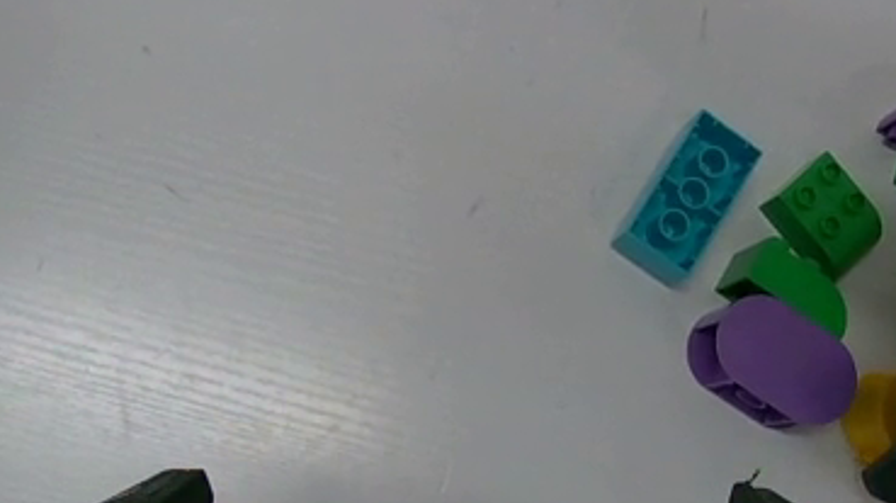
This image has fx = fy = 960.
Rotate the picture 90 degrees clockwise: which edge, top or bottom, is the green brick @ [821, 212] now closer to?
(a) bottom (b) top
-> a
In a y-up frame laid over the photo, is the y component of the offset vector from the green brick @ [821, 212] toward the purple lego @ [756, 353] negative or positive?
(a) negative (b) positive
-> a
